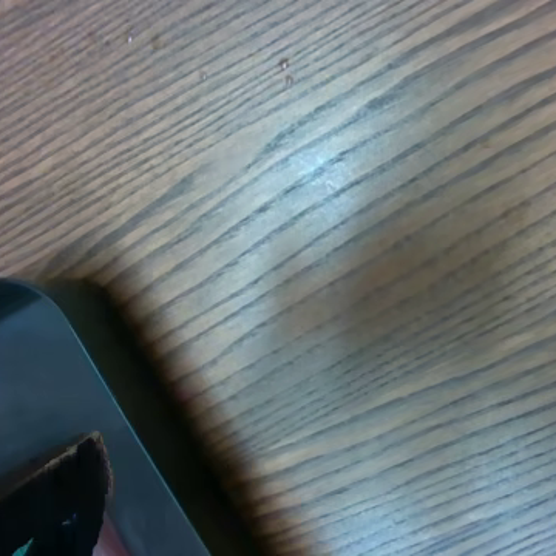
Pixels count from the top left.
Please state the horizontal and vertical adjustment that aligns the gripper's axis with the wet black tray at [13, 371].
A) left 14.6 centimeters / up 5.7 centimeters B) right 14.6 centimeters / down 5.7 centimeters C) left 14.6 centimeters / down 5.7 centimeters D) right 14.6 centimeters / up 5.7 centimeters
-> C
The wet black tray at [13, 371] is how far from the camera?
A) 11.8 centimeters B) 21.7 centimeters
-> B
